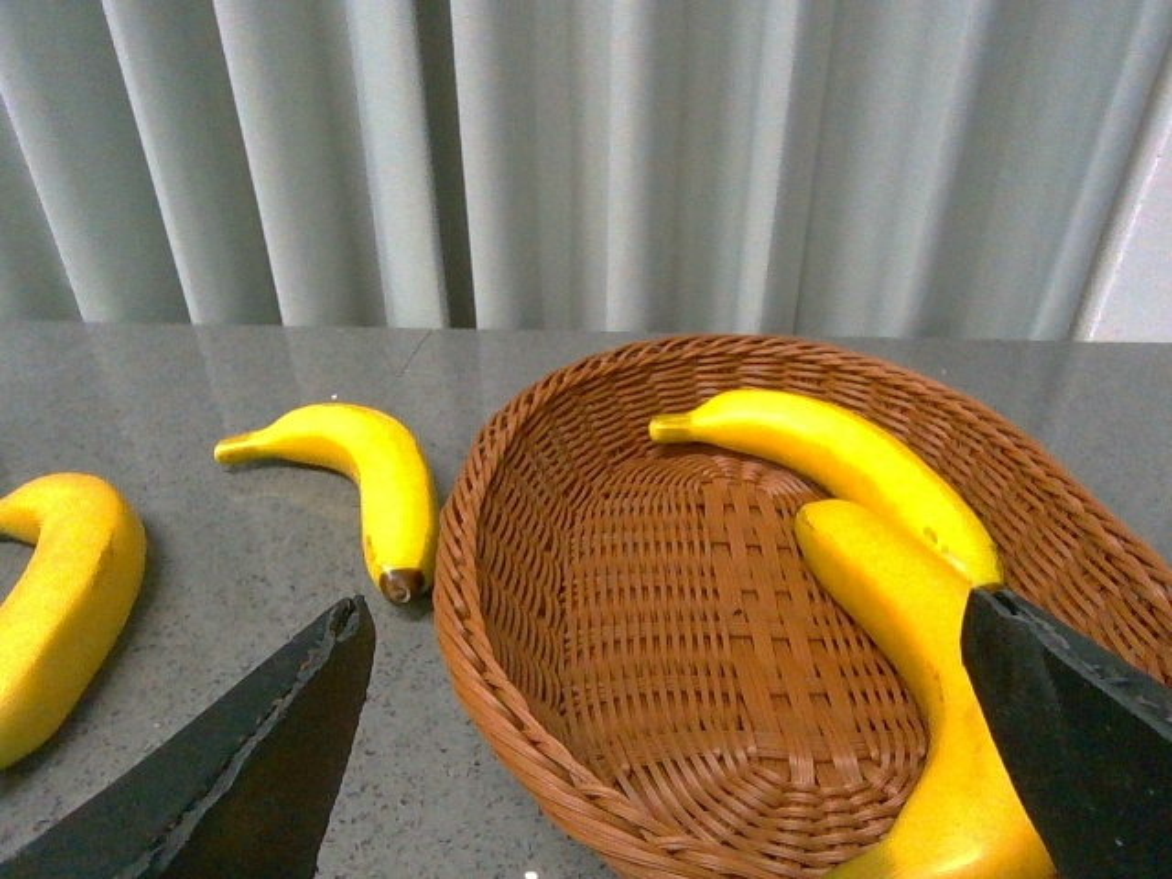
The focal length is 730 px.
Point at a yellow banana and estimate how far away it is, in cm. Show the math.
Location: (815, 438)
Opposite edges: (701, 403), (985, 530)
Apparent size = sqrt((985 - 701)^2 + (530 - 403)^2) = 311 px
Physical size: about 15.9 cm
Distance = focal length * physical size / apparent size = 730 * 15.9 / 311 = 37.3 cm
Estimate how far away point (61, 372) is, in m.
0.562
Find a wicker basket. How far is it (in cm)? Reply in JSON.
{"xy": [649, 658], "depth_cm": 28.9}
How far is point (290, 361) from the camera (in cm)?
57.9
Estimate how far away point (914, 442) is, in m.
0.383
